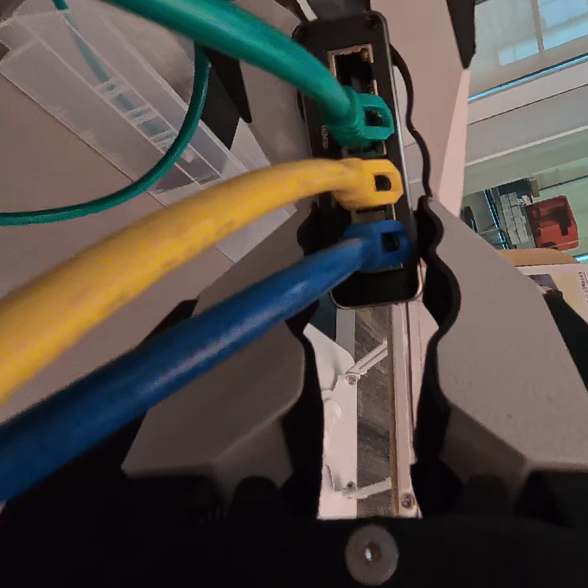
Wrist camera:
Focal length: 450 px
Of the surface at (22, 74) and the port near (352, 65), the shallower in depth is the port near (352, 65).
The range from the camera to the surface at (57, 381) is 320mm.
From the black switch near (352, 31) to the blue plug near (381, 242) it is 62mm.
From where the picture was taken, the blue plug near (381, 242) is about 110mm away.
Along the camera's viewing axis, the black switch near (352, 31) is 118mm out.
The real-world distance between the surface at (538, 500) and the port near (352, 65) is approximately 113mm.
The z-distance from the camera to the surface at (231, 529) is 59mm.
